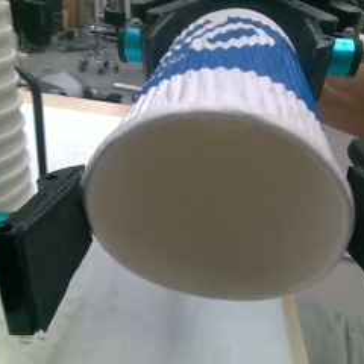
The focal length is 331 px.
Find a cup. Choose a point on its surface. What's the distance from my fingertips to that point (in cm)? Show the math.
Where the fingertips would meet: at (213, 203), depth ≈ 11.4 cm
Cup: at (220, 205), depth ≈ 8.2 cm
Forward = object depth - fingertip depth = 8.2 - 11.4 = -3.2 cm
Right of the fingertips ≈ -0.1 cm
Down from the fingertips ≈ -0.2 cm
Distance = √(forward² + right² + down²) = √((-3.2)² + (-0.1)² + (-0.2)²) = 3.2 cm
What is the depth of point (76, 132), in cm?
45.4
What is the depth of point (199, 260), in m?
0.095
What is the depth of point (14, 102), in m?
0.208
